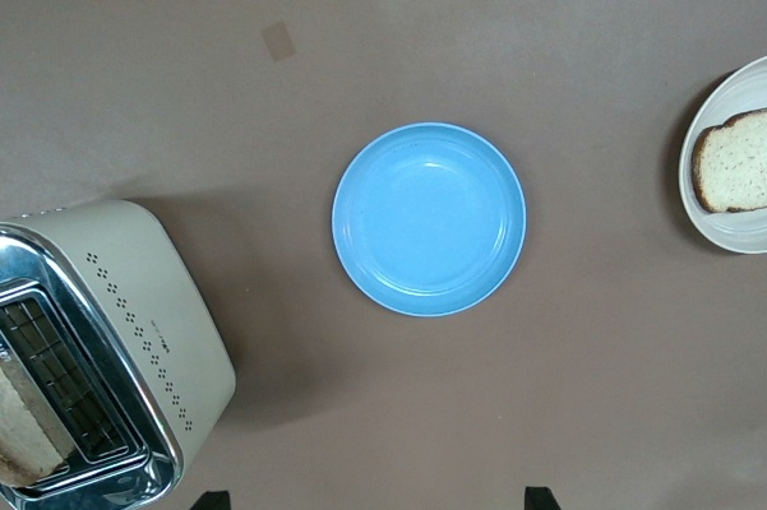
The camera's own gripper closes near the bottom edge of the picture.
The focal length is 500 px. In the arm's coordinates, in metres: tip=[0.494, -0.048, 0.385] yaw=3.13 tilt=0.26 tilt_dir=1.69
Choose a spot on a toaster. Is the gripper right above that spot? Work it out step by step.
Toaster: pixel (109, 330)
Going straight down, the gripper lands at: (389, 249)
Error right in the picture ~ -0.209 m
Error up in the picture ~ -0.019 m
Picture right, in the arm's axes = (cos(yaw), sin(yaw)) = (cos(3.13), sin(3.13)) = (-1.000, 0.012)
Picture up, in the arm's axes = (-sin(yaw), cos(yaw)) = (-0.012, -1.000)
Move = error right * picture right + error up * picture up = -0.209 * (-1.000, 0.012) + (-0.019) * (-0.012, -1.000) = (0.209, 0.016) m
Goal = tip + move = (0.494, -0.048) + (0.209, 0.016) = (0.703, -0.032) m
Distance to move = sqrt(0.209**2 + 0.016**2) = 0.210 m
Lined up (within 0.02 m)? 0.210 >= 0.02, so no
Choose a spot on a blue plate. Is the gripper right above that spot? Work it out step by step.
Blue plate: pixel (429, 200)
Going straight down, the gripper lands at: (389, 249)
Error right in the picture ~ 0.043 m
Error up in the picture ~ 0.050 m
Picture right, in the arm's axes = (cos(yaw), sin(yaw)) = (cos(3.13), sin(3.13)) = (-1.000, 0.012)
Picture up, in the arm's axes = (-sin(yaw), cos(yaw)) = (-0.012, -1.000)
Move = error right * picture right + error up * picture up = 0.043 * (-1.000, 0.012) + 0.050 * (-0.012, -1.000) = (-0.044, -0.049) m
Goal = tip + move = (0.494, -0.048) + (-0.044, -0.049) = (0.450, -0.097) m
Distance to move = sqrt((-0.044)**2 + (-0.049)**2) = 0.066 m
Lined up (within 0.02 m)? 0.066 >= 0.02, so no
